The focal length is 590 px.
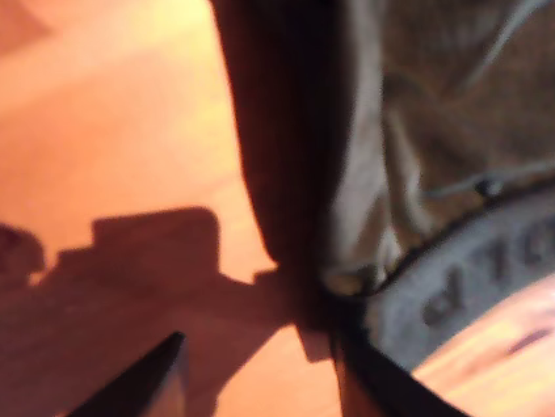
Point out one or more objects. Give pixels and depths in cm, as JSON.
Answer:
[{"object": "lettered waistband", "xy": [493, 272], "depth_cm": 16.5}]

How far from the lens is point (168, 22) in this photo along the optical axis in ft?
0.378

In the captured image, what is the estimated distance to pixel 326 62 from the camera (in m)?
0.123

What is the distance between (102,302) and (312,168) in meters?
0.058

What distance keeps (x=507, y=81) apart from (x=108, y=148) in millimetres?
94

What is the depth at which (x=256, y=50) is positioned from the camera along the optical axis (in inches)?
4.83

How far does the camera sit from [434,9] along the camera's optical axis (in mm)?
129

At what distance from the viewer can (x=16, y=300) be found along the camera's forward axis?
12.7 cm

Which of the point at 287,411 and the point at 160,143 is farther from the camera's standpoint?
the point at 287,411

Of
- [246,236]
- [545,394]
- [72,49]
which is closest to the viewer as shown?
[72,49]

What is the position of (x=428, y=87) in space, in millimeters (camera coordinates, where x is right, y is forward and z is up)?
(34, 137, 27)

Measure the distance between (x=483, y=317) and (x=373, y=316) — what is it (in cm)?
4.5

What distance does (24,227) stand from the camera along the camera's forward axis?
0.121 m

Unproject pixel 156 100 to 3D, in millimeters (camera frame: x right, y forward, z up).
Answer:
(-25, 120, 22)

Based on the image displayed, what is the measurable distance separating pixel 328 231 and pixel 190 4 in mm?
58

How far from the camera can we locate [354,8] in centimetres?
11.9

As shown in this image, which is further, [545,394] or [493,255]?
[545,394]

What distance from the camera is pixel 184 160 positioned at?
12.8 cm
